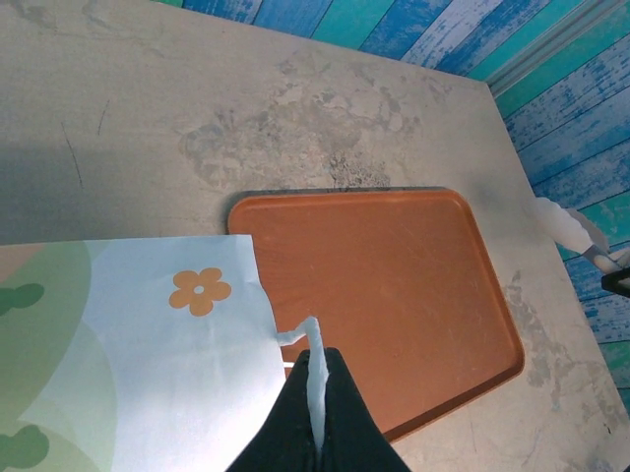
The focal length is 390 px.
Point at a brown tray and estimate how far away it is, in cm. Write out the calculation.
Position in the image: (390, 267)
Edge pixels: (336, 193), (445, 413)
Apparent size = sqrt((445 - 336)^2 + (413 - 193)^2) = 246 px
Actual size ≈ 27.8 cm
Depth = focal length * actual size / apparent size = 390 * 27.8 / 246 = 44.1 cm
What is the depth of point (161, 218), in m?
0.351
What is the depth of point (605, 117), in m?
0.668
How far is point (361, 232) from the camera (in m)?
0.463
